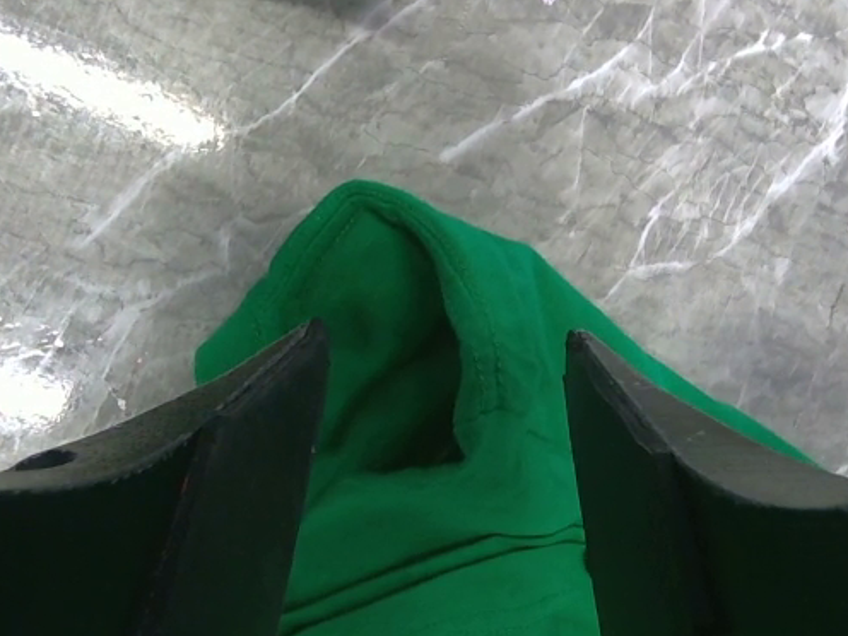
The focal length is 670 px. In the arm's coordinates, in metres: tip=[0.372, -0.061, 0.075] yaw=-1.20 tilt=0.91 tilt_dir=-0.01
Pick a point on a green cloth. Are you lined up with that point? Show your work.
Green cloth: at (441, 549)
Where the gripper would land if it went straight down: (377, 313)
Gap right in the image ~ 0.022 m
Gap up in the image ~ -0.077 m
Image right, in the arm's axes = (cos(yaw), sin(yaw)) = (cos(-1.20), sin(-1.20)) = (0.362, -0.932)
Image up, in the arm's axes = (-sin(yaw), cos(yaw)) = (0.932, 0.362)
Move = gap right * image right + gap up * image up = 0.022 * (0.362, -0.932) + (-0.077) * (0.932, 0.362) = (-0.064, -0.048) m
Target = tip + move = (0.372, -0.061) + (-0.064, -0.048) = (0.308, -0.109) m
Length of the move = sqrt((-0.064)**2 + (-0.048)**2) = 0.080 m
Lined up (within 0.02 m)? 0.080 >= 0.02, so no
